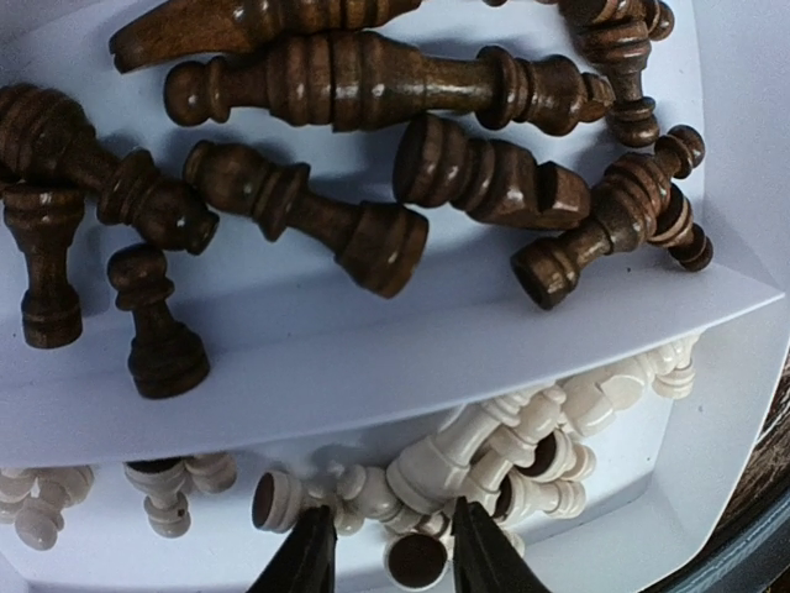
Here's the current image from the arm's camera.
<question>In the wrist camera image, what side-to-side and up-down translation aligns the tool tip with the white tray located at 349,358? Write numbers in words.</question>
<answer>Nine millimetres left and forty-five millimetres up.</answer>
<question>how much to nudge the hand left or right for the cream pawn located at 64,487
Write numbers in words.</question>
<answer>Eighty-four millimetres left.</answer>
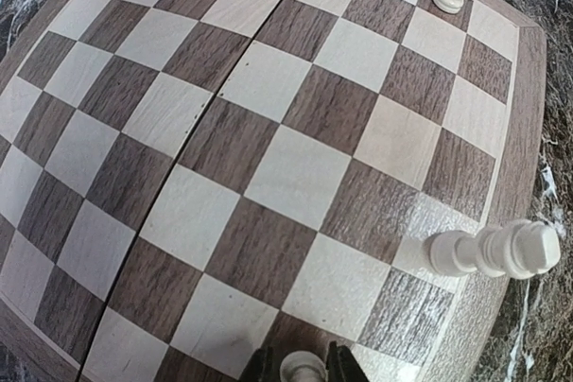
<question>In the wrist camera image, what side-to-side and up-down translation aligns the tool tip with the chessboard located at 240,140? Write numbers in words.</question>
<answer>Twenty-three millimetres left and fifty-five millimetres up.</answer>
